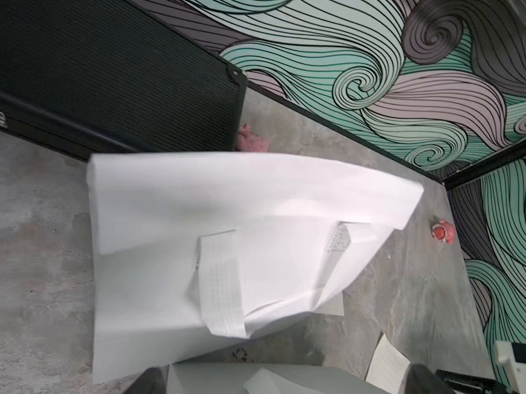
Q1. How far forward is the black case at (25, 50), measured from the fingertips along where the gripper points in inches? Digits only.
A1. 10.0

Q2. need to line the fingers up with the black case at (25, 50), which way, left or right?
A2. left

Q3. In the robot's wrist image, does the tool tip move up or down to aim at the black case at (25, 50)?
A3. up

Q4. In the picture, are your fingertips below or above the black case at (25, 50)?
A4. below

